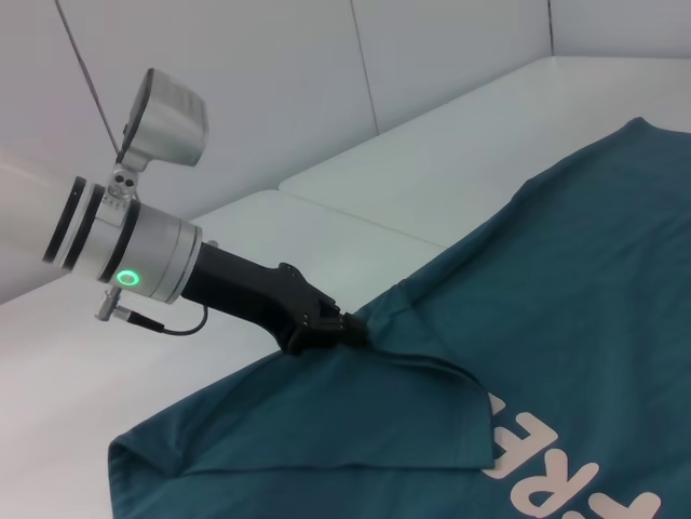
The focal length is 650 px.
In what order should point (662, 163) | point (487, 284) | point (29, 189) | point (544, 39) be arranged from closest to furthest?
point (29, 189), point (487, 284), point (662, 163), point (544, 39)

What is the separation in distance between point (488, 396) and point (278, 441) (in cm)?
14.6

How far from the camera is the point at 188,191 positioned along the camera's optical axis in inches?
35.09

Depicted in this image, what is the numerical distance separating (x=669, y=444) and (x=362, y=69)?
751 mm

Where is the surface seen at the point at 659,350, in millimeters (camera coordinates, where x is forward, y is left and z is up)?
(441, -205, -60)

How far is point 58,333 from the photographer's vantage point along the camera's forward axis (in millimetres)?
681

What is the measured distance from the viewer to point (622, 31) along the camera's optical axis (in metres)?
1.053

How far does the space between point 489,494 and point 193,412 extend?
0.226 m

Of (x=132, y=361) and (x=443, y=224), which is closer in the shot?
(x=132, y=361)

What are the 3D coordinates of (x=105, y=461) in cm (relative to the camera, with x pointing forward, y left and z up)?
(48.2, 18.0, -14.6)

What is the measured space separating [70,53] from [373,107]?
440 millimetres

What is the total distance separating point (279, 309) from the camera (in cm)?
46.5

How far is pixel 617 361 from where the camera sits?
44.3 cm

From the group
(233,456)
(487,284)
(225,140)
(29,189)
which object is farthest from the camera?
(225,140)

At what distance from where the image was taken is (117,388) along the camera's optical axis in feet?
1.848

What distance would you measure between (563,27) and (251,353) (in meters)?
0.881

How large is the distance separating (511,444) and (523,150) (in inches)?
19.89

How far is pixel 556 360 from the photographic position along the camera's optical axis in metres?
0.457

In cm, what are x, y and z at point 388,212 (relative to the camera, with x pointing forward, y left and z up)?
(75.6, -4.2, 5.7)

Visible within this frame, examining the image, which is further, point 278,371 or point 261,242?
point 261,242

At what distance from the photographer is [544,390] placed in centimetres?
43.4

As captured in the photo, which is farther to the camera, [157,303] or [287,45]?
[287,45]

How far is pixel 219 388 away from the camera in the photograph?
1.646ft
